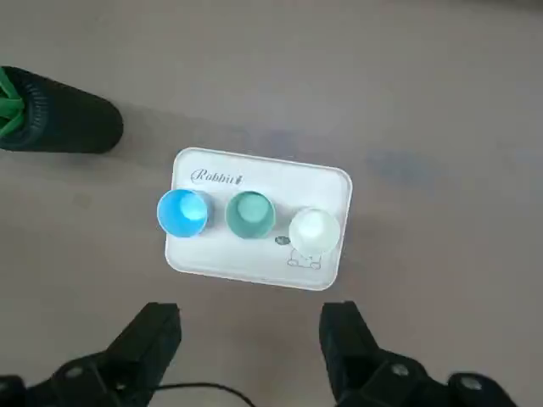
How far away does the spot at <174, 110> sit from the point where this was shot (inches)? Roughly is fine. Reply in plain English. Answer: Its depth is about 22in.
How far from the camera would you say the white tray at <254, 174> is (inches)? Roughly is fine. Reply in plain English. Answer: It's about 22in away.
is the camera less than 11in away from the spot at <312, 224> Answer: no
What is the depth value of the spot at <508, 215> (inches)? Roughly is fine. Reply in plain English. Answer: 23in from the camera.
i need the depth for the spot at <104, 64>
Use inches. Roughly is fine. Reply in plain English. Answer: Its depth is about 21in.
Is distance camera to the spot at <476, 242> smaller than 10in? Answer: no
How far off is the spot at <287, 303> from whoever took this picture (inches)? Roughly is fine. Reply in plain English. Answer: 24in or so.
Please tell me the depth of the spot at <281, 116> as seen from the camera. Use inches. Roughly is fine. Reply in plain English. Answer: Its depth is about 22in.
